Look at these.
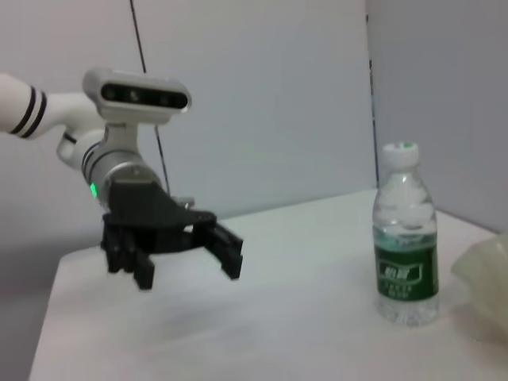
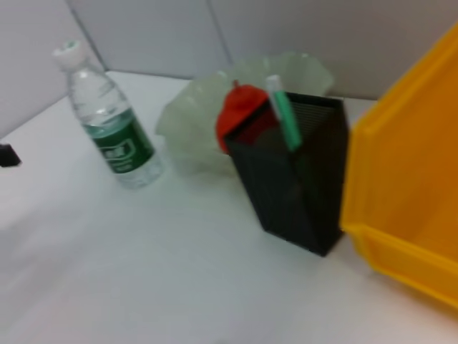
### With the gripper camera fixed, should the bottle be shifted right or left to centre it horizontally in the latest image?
right

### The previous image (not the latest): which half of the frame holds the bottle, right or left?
right

